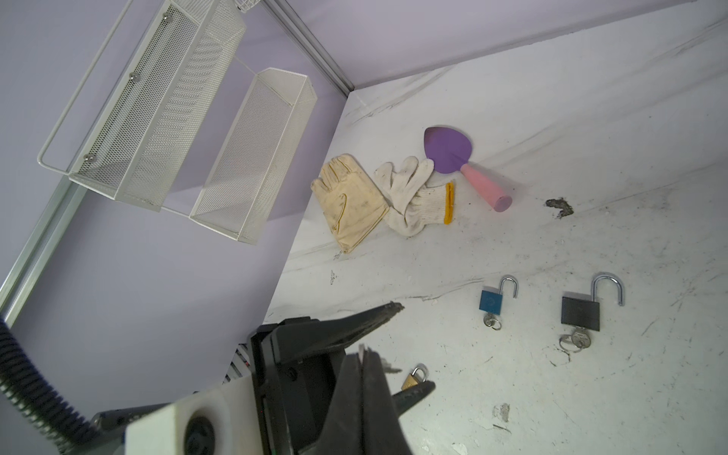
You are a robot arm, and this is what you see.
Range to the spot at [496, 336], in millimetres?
It's roughly 326mm from the lens.

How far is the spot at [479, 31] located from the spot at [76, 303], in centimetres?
It's about 83.8cm.

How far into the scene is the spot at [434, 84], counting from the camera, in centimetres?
The spot at [434, 84] sits about 53.7cm away.

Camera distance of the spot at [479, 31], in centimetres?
48.0cm or so.

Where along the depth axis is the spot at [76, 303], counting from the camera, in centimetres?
Maybe 42.4cm.

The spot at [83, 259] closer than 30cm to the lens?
No

